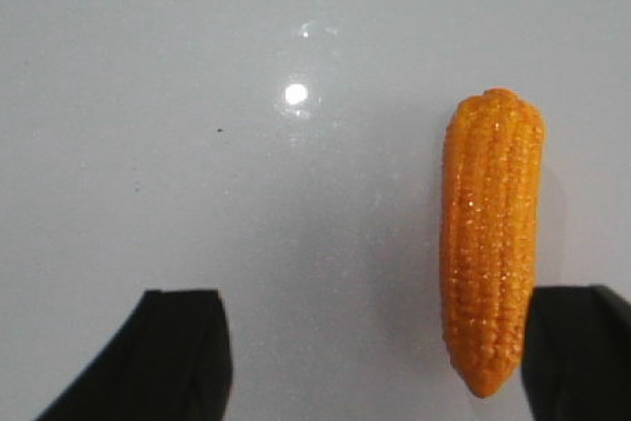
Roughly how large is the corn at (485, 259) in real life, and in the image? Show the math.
Actual size ≈ 13.7 cm
Edge pixels: (477, 395), (497, 89)
Apparent size = sqrt((497 - 477)^2 + (395 - 89)^2) = 307 px
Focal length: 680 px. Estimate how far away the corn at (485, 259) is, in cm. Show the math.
Distance from the camera = focal length * actual size / apparent size = 680 * 13.7 / 307 = 30.3 cm
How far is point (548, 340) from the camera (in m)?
0.096
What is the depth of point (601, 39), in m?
0.372
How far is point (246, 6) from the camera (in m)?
0.413
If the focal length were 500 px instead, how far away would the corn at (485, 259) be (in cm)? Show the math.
Distance from the camera = focal length * actual size / apparent size = 500 * 13.7 / 307 = 22.3 cm
